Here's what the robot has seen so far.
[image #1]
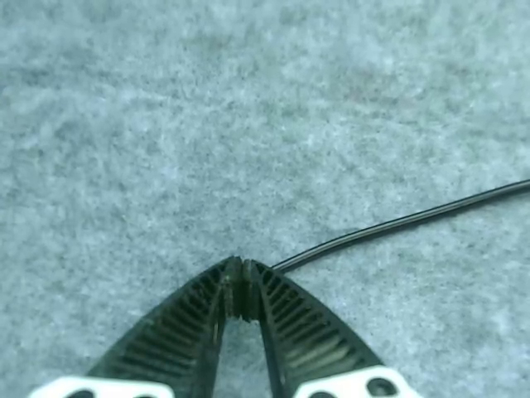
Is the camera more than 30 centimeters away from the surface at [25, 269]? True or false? false
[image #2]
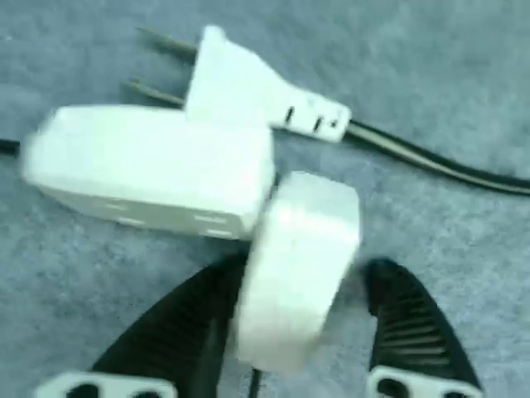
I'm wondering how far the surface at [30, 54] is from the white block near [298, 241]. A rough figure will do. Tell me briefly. That's roughly 10 centimeters.
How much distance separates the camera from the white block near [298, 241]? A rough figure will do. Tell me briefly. That's 10 centimeters.
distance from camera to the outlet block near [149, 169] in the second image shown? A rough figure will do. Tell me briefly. Somewhere near 9 centimeters.
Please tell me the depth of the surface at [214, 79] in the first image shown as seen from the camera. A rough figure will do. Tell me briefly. 13 centimeters or so.
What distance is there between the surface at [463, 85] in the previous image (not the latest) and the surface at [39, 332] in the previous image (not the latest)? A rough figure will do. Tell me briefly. roughly 17 centimeters
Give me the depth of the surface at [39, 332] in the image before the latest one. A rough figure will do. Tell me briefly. Roughly 13 centimeters from the viewpoint.
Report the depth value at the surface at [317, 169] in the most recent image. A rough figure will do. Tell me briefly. 12 centimeters or so.
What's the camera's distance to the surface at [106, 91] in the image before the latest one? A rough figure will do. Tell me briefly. Estimated at 13 centimeters.
